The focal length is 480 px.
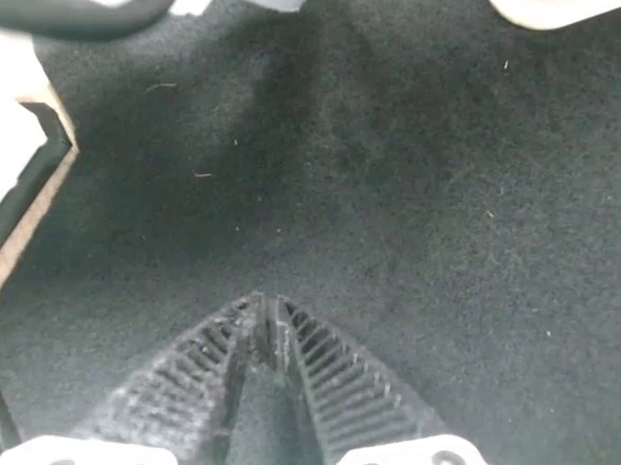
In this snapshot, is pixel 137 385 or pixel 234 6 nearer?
pixel 137 385

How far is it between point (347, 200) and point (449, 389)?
6.0cm

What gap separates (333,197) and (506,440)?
8.2cm

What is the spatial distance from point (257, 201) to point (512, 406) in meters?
0.091

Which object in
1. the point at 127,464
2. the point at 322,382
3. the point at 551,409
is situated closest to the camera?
the point at 127,464

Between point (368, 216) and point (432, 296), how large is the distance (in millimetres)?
29

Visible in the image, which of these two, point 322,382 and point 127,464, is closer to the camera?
point 127,464

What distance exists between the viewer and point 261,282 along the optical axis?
140 millimetres

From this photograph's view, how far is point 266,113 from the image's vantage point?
5.73 inches

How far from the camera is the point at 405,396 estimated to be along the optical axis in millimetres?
94

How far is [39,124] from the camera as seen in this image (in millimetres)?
140

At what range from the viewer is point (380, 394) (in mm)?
94

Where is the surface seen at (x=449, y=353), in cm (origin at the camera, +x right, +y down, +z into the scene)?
(3.9, 3.4, 13.6)

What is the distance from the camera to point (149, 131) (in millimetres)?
146

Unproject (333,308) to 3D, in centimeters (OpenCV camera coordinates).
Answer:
(0.7, 2.2, 13.8)

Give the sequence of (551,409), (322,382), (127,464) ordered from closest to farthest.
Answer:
(127,464) → (322,382) → (551,409)

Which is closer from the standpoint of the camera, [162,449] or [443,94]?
[162,449]

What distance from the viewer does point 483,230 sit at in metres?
0.139

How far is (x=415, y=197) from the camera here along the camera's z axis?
141 millimetres

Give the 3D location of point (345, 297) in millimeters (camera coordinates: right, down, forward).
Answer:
(10, 19, 138)

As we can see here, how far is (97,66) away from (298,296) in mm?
95

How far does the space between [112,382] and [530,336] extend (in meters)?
0.119

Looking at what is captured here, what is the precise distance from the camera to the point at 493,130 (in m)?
0.143
